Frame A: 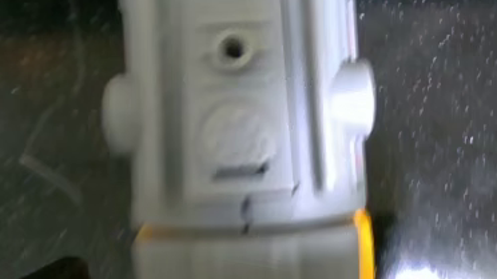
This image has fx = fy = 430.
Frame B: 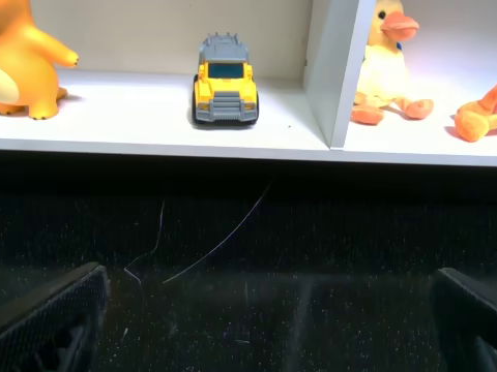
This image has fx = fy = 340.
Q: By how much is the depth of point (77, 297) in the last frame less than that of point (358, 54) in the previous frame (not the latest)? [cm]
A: 5.8 centimeters.
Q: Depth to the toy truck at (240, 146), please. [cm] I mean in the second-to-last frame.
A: 6.3 centimeters.
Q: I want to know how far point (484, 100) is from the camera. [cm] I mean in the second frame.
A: 32.9 centimeters.
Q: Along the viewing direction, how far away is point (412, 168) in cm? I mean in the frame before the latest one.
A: 13.7 centimeters.
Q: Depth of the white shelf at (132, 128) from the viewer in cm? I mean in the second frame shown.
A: 31.0 centimeters.
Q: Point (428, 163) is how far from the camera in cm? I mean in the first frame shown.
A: 13.7 centimeters.
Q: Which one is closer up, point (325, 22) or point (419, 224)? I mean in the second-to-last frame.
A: Point (325, 22).
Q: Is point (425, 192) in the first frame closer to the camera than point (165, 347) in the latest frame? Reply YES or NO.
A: YES.
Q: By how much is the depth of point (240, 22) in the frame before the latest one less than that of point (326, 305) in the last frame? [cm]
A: 20.4 centimeters.
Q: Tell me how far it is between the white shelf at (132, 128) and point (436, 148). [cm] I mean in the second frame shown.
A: 27.8 centimeters.
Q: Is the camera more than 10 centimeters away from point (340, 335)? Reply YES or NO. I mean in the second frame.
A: YES.
